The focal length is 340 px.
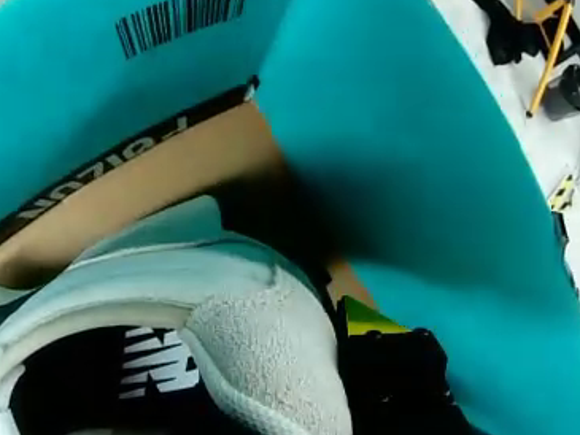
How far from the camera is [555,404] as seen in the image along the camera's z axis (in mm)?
91

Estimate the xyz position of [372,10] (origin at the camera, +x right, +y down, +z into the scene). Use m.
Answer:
(0.022, -0.056, 0.077)

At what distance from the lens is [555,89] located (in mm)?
1224

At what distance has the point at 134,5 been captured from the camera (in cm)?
6.8

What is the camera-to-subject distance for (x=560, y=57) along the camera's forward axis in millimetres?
1363

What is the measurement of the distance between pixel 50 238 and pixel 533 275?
23.6 cm

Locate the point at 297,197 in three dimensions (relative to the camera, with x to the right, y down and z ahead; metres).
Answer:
(0.005, -0.012, 0.204)

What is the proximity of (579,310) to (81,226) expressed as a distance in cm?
23.3

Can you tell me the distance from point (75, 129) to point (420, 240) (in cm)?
14.3

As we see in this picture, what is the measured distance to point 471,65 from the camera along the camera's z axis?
0.206ft

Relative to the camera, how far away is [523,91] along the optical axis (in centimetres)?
128.8

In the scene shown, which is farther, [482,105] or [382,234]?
[382,234]

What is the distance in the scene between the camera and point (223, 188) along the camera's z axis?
0.639 feet

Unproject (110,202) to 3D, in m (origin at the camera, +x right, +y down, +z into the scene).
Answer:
(-0.107, -0.006, 0.180)

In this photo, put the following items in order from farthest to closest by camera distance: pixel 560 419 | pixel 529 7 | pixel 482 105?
pixel 529 7 → pixel 560 419 → pixel 482 105

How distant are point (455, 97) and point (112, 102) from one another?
11.7 cm

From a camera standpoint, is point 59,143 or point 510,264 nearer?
point 510,264

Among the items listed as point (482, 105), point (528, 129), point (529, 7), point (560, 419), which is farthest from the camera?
point (529, 7)

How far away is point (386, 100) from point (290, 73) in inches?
2.35

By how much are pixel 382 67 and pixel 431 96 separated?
19 mm

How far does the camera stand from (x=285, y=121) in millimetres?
173

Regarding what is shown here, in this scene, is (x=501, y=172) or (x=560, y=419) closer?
(x=501, y=172)

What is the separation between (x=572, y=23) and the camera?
4.559ft
